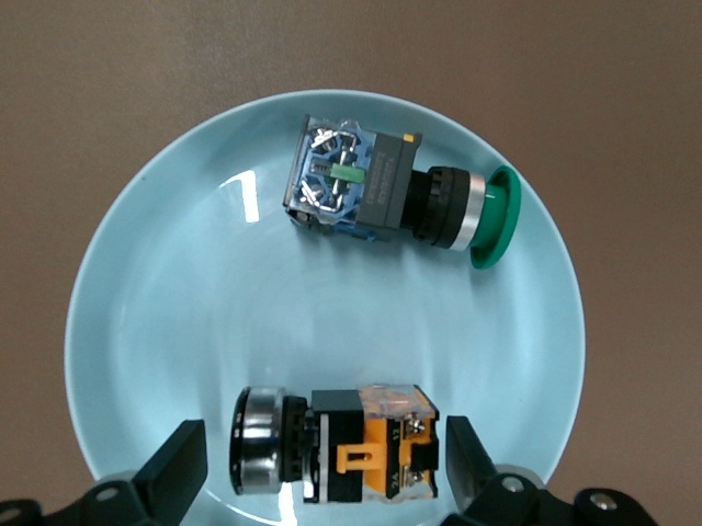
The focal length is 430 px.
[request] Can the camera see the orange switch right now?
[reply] Yes.
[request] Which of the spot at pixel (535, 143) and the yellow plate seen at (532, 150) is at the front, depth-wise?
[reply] Yellow plate not found.
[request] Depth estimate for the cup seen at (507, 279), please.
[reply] Not in the image.
